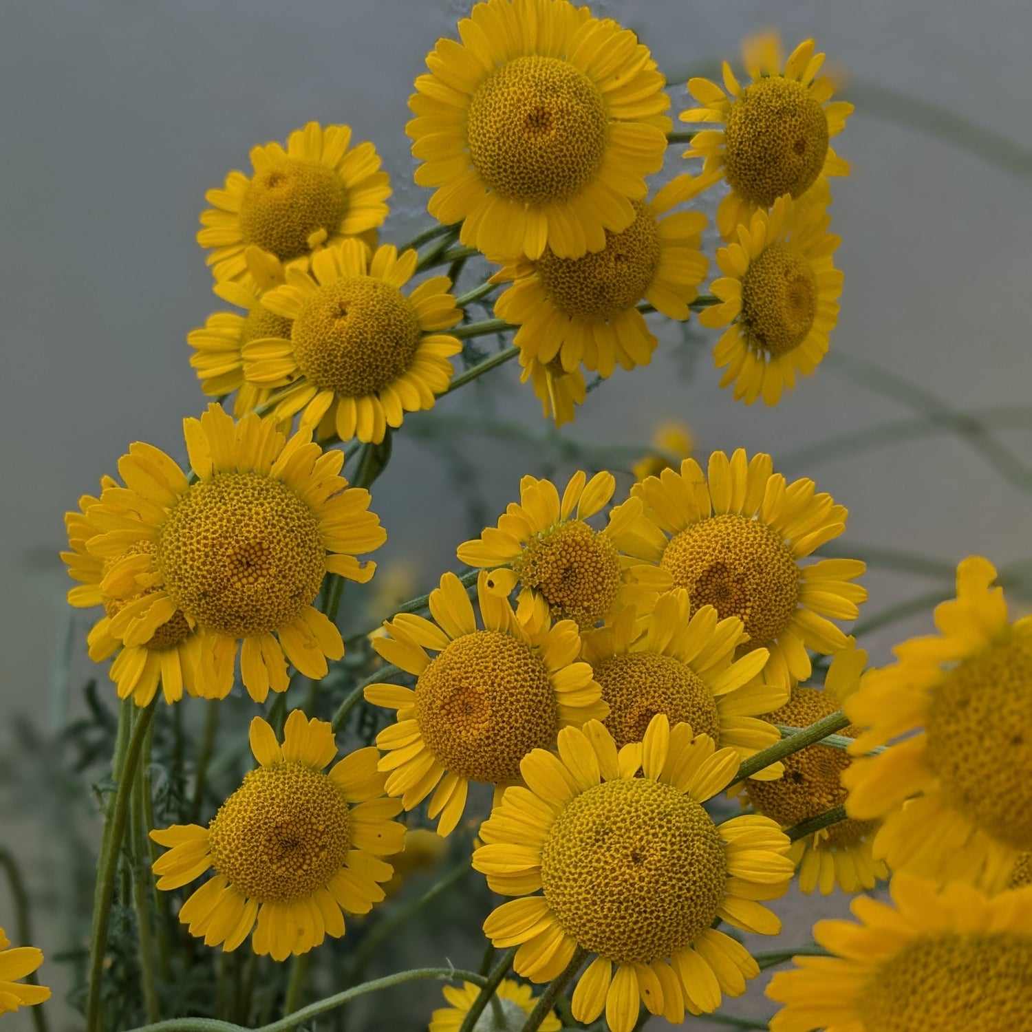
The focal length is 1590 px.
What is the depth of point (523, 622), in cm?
18.7
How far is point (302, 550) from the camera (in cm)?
18.6
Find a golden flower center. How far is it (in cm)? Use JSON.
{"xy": [633, 869], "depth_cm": 16.8}
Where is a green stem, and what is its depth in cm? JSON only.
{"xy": [790, 745], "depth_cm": 16.8}
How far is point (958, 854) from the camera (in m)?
0.151
